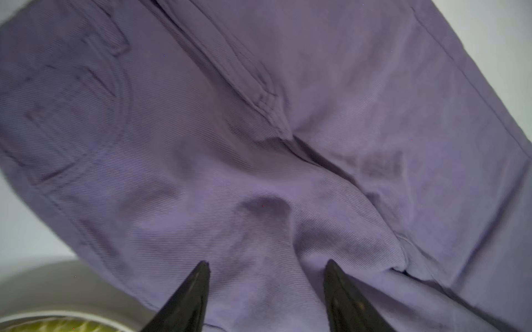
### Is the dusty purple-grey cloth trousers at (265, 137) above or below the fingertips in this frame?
Above.

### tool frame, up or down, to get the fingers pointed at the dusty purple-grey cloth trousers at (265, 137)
Up.

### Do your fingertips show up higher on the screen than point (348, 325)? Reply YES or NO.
YES.

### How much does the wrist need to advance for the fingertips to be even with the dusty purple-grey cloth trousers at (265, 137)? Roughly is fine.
11cm.

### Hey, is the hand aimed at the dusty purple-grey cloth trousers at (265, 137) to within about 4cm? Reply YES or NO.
YES.

